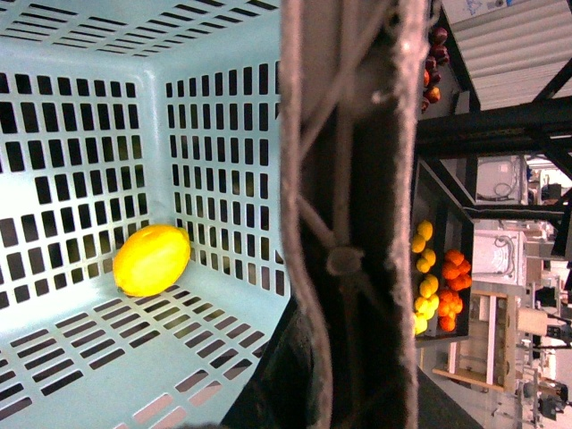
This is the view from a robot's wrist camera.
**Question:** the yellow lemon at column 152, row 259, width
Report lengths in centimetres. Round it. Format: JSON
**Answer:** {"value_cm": 7}

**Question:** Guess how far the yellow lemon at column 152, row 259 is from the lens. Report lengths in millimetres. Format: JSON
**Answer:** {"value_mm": 308}

